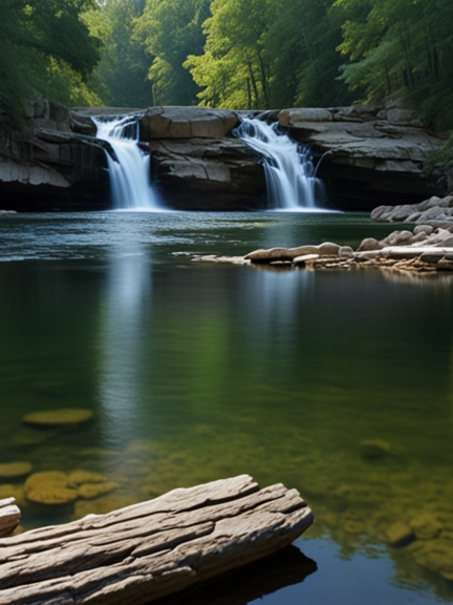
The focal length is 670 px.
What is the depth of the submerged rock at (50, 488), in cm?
271.9
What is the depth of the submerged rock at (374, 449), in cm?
314.5
